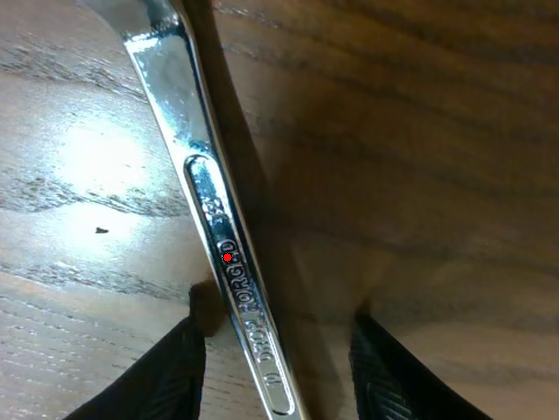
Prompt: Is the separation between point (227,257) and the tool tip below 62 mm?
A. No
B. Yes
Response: B.

